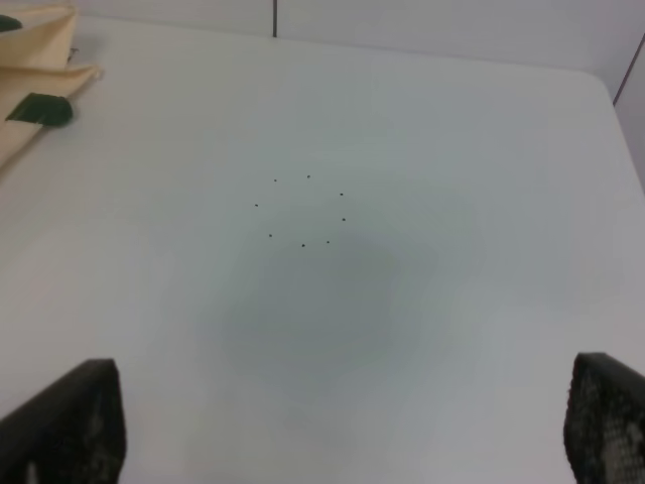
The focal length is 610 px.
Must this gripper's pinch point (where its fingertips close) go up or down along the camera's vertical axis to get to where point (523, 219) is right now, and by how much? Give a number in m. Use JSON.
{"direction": "up", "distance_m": 0.050}

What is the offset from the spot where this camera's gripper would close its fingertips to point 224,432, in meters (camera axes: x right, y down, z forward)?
(-0.066, 0.089, 0.267)

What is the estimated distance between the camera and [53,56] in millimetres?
635

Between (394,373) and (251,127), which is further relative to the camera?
(251,127)

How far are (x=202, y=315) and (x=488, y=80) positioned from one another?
1.333ft

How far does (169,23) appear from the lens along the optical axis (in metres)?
0.703

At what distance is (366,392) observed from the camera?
1.344 feet

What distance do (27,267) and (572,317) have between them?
1.341 ft

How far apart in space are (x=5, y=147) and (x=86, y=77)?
0.389 feet

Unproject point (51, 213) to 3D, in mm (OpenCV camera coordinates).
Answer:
(-222, -24, 504)

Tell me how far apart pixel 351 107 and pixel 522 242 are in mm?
221

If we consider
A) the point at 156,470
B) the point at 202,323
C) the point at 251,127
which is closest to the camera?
the point at 156,470

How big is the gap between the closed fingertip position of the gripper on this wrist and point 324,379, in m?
0.301

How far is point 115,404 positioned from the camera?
117 mm

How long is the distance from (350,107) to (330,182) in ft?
0.366

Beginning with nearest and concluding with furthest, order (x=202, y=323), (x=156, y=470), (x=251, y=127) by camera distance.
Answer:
(x=156, y=470) < (x=202, y=323) < (x=251, y=127)

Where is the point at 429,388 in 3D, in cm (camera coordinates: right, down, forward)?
(7.1, 9.8, 41.4)

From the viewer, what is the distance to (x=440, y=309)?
18.01 inches

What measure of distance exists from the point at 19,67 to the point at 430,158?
1.365ft

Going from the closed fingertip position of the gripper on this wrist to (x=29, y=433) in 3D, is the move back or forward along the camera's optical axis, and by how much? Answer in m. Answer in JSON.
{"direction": "back", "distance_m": 0.029}

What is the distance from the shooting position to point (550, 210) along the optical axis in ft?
1.743

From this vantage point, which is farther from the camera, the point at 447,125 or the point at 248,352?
the point at 447,125

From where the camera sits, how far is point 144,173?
1.768 ft

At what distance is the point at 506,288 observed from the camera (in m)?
0.473

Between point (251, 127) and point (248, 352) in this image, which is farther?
point (251, 127)

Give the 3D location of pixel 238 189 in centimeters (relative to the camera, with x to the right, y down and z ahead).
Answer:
(-7.5, -4.7, 53.3)

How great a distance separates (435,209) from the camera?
526mm
